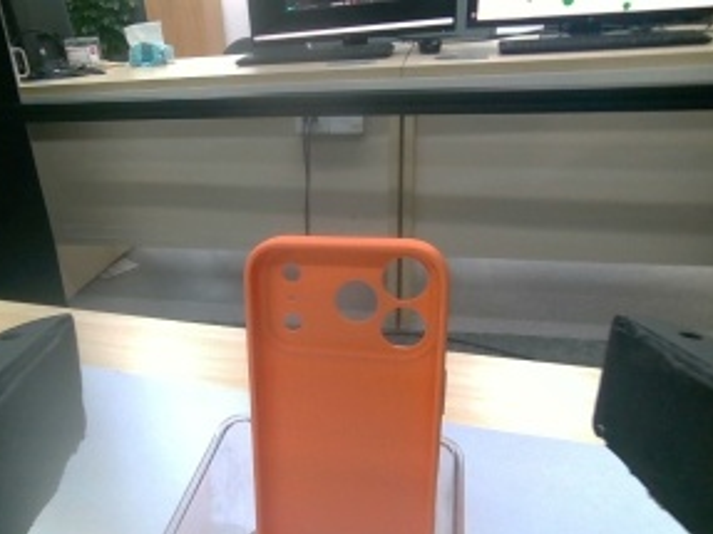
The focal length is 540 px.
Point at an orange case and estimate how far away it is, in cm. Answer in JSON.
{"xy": [346, 388], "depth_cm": 21.3}
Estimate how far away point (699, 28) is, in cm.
128.0
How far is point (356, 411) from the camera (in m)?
0.215
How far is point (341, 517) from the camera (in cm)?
22.9
